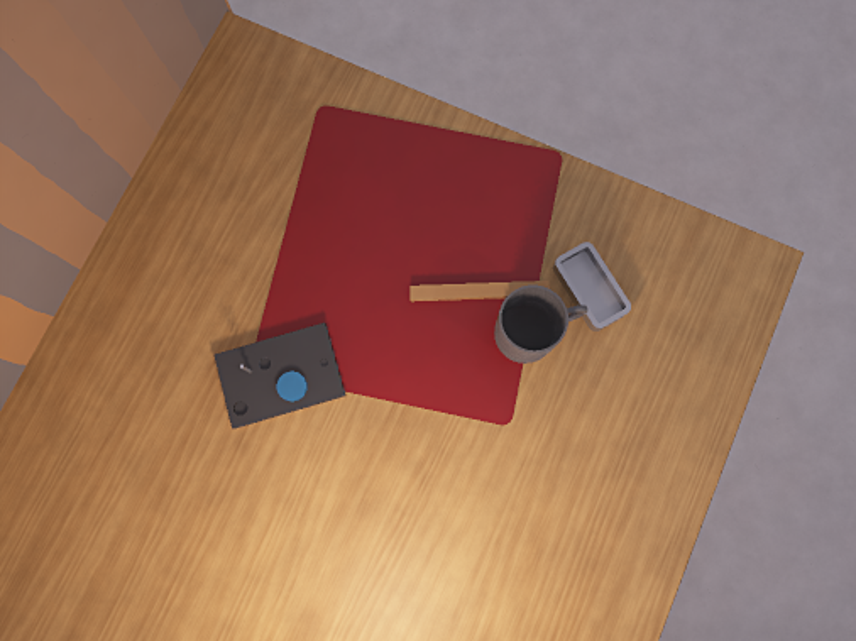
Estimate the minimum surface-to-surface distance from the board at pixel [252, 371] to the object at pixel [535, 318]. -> 9.6 in
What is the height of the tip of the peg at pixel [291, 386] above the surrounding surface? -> 0.4 in
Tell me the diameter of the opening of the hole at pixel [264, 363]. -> 0.7 in
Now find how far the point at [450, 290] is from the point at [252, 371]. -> 12.9 in
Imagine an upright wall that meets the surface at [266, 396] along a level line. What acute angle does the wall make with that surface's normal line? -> 0°
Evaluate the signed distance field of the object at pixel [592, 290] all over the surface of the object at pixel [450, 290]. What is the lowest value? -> 0.7 in
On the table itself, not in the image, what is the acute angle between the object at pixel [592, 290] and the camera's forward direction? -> 27°
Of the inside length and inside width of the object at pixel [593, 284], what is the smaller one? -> 2.0 in
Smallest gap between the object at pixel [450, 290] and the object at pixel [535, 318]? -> 0.4 in
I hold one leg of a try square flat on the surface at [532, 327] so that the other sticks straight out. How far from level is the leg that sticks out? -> 90°
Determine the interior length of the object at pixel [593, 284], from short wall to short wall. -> 4.4 in
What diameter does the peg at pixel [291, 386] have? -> 1.8 in
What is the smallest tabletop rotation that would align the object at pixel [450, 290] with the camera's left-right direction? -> 2°
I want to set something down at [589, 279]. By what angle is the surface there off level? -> 1°
